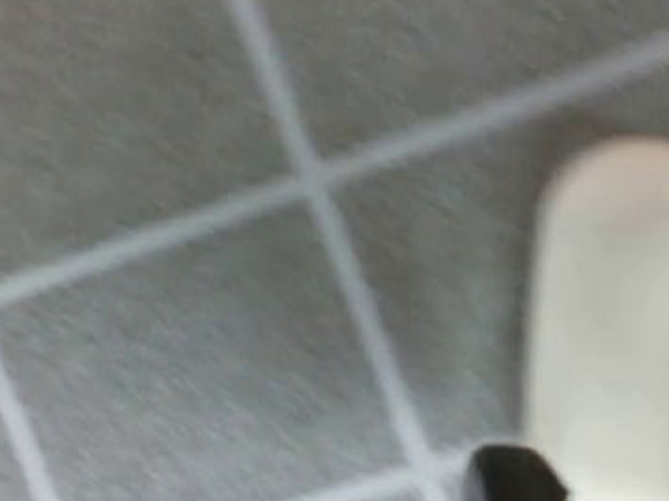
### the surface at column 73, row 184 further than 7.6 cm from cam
Yes

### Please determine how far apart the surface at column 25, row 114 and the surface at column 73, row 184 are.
Around 1.1 cm.

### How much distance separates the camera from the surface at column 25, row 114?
Around 14.7 cm.

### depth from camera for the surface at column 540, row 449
The camera is 14.9 cm from the surface at column 540, row 449.

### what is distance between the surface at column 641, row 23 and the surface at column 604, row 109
My estimate is 1.1 cm.

